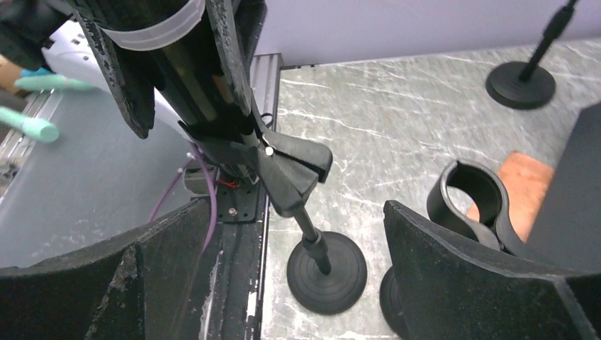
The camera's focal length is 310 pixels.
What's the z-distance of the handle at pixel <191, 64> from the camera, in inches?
4.7 in
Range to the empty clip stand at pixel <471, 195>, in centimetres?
23.6 cm
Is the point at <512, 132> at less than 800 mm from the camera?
Yep
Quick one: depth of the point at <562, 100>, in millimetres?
526 mm
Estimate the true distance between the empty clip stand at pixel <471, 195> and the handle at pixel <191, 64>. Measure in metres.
0.217 m
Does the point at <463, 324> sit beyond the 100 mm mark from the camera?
Nope
